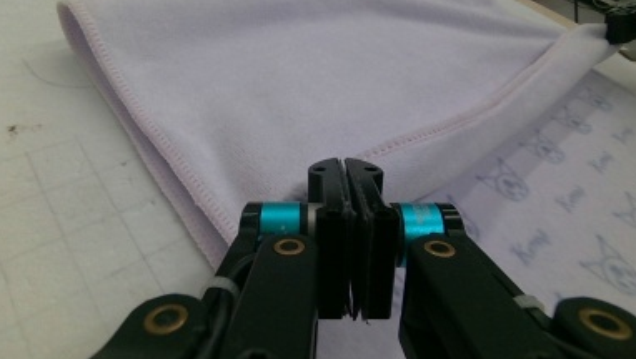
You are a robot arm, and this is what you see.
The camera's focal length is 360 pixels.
Q: How far is the spot at pixel (x=635, y=87) to the fabric at (x=287, y=80)?
A: 33.1 cm
Q: Work out how far the fabric at (x=287, y=80) is from the camera's viewpoint.
A: 20.7 cm
Q: What's the front-to-back distance from the spot at pixel (x=435, y=226) to the spot at pixel (x=521, y=55), relative to the camera?
A: 22.1 cm
Q: what depth is the spot at pixel (x=70, y=183) at
A: 14.5 cm
